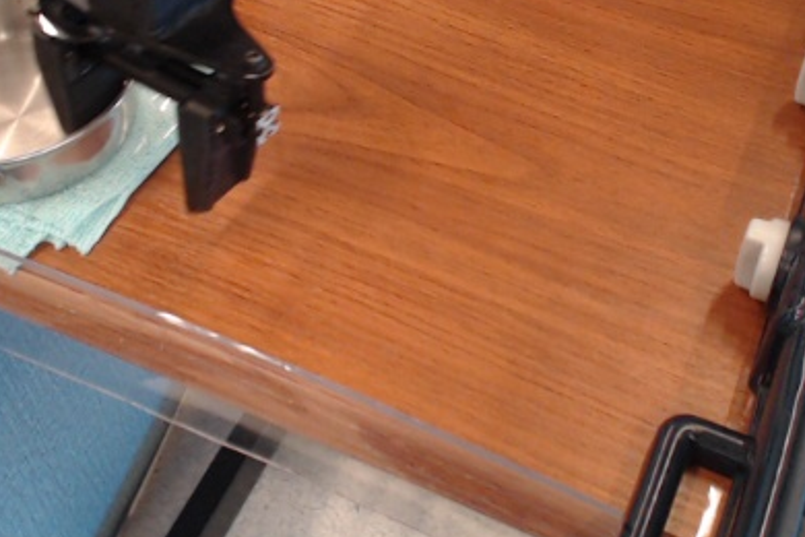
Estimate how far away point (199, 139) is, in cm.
39.8
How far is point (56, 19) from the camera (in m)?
0.42
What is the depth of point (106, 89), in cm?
45.1
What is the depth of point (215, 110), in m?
0.39
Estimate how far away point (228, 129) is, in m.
0.40
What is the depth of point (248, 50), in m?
0.39
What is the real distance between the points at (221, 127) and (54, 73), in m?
0.07
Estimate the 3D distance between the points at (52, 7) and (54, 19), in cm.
0.6
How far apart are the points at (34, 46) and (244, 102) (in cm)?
8.4
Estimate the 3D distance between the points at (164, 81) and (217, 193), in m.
0.04
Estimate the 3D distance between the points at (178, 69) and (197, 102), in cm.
2.2
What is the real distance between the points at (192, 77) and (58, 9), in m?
0.06
